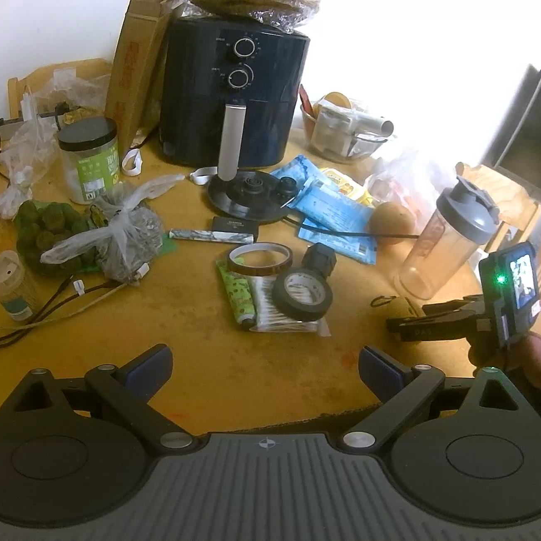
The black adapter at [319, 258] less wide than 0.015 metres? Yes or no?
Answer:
No
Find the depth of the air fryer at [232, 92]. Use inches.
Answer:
13.9 inches
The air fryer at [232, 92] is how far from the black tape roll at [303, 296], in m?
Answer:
0.282 metres
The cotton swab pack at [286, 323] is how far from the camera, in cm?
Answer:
29.0 centimetres
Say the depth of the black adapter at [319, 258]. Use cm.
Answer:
33.7 centimetres
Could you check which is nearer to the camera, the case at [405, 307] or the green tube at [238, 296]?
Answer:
The green tube
